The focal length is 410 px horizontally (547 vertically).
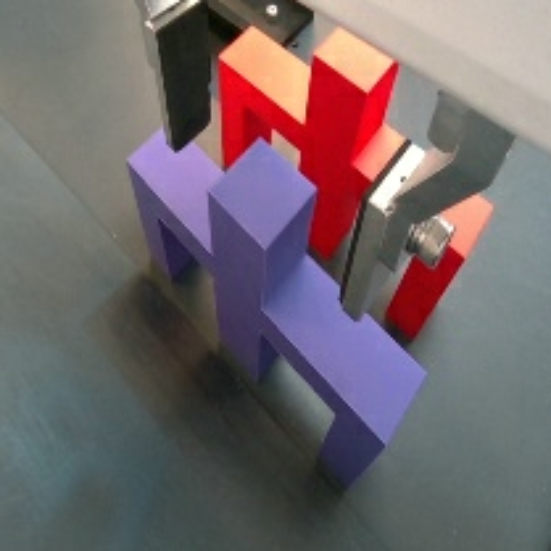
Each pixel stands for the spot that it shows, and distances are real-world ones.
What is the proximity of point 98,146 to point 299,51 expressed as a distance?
0.174 metres

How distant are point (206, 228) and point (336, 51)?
0.281ft

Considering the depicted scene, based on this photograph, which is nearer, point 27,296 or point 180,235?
point 27,296

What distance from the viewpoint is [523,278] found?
0.894 ft

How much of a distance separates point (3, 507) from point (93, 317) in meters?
0.087

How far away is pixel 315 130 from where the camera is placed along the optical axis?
21.6cm

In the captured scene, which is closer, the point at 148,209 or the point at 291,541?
the point at 291,541

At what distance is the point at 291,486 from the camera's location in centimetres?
17.8

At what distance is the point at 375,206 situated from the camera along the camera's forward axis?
0.369ft

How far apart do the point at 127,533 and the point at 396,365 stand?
4.35 inches

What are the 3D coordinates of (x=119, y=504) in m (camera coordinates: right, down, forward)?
(-0.052, 0.057, 0.131)

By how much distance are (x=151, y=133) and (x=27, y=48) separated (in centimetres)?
13.9

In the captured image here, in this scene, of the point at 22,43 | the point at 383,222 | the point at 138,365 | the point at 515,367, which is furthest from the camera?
the point at 22,43

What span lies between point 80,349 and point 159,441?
0.047 metres

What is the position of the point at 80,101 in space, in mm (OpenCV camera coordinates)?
(-155, -104, 315)

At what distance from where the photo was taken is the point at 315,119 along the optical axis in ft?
0.695

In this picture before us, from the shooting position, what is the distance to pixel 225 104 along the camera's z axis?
258 millimetres

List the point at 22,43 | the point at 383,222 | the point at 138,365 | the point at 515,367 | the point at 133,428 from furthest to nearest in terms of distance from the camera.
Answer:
the point at 22,43 > the point at 515,367 > the point at 138,365 > the point at 133,428 > the point at 383,222

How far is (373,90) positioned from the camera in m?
0.188

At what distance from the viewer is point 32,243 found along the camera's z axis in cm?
20.2

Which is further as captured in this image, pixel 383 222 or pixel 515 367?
pixel 515 367

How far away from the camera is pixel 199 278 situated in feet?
0.846

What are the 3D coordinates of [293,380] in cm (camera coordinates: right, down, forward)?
(1.0, 4.5, 23.5)
